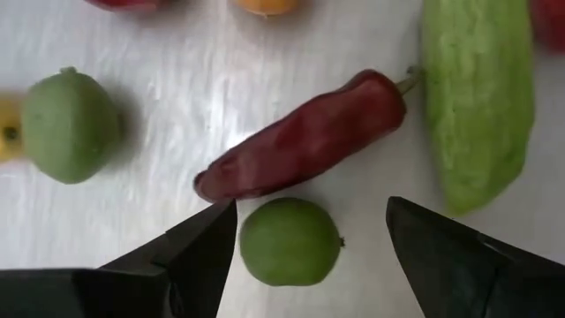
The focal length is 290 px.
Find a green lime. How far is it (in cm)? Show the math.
Pixel: (290, 240)
Edges: (291, 198), (291, 285)
Size in pixels = 285 - 198 = 87 px
Physical size ~ 4.3 cm
Depth = focal length * physical size / size in pixels = 290 * 4.3 / 87 = 14.3 cm
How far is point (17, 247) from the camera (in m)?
0.187
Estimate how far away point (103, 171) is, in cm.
17.9
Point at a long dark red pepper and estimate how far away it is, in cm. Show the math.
Pixel: (300, 146)
Edges: (207, 200), (396, 89)
Size in pixels = sqrt((396 - 207)**2 + (200 - 89)**2) = 219 px
Physical size ~ 11.6 cm
Depth = focal length * physical size / size in pixels = 290 * 11.6 / 219 = 15.4 cm
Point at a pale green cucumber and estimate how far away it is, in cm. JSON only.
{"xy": [477, 98], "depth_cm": 12.7}
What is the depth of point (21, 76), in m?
0.175
